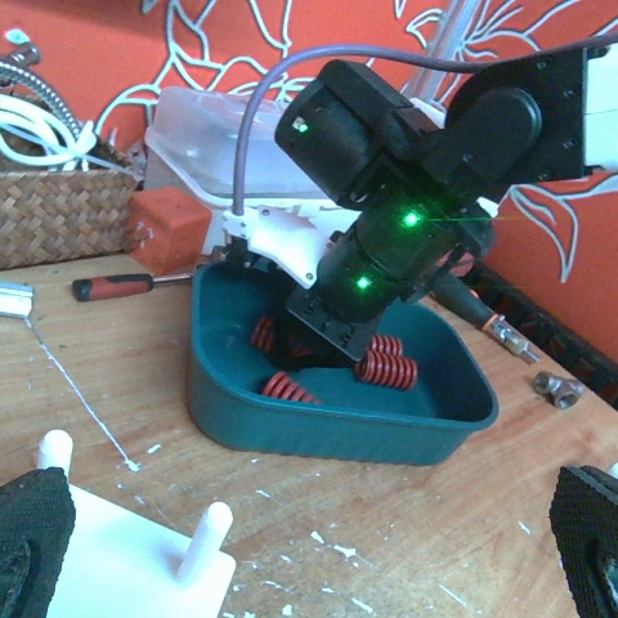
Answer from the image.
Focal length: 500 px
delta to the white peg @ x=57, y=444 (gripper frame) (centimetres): 11 left, 8 down and 10 forward
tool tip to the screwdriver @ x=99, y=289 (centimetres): 36
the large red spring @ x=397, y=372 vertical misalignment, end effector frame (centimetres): 17 down
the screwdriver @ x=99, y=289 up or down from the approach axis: down
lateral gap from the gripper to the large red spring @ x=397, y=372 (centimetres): 8 right
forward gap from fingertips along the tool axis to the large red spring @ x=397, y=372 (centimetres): 31
